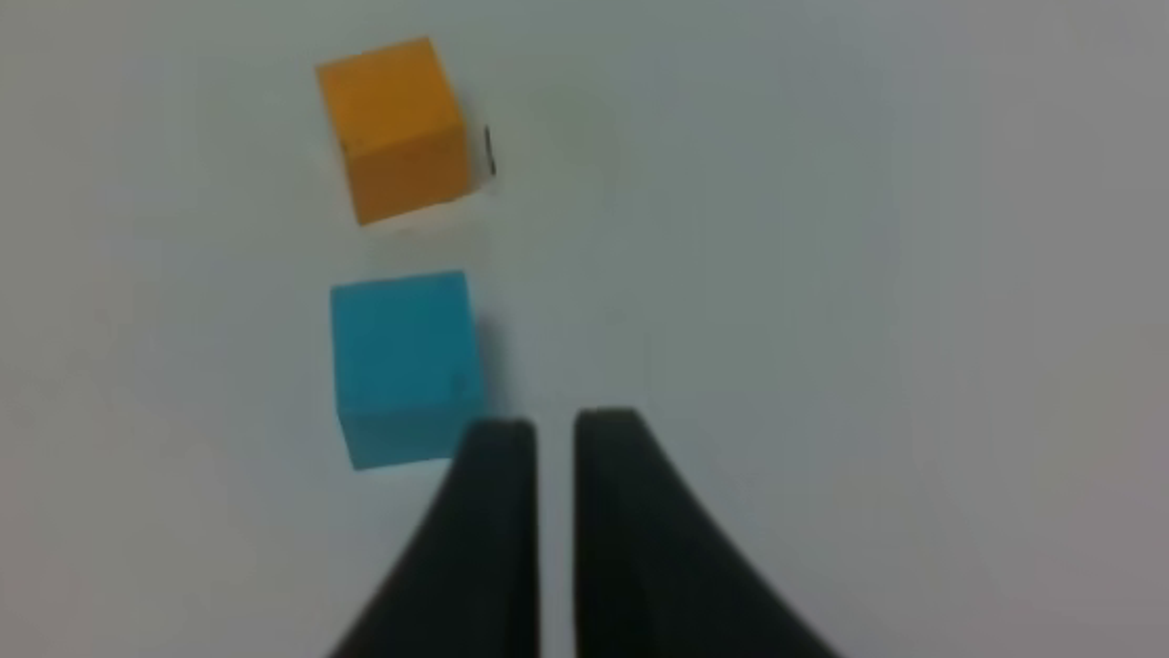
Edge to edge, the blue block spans 40 mm.
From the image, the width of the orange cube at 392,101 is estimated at 39 mm.
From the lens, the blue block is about 357 mm away.
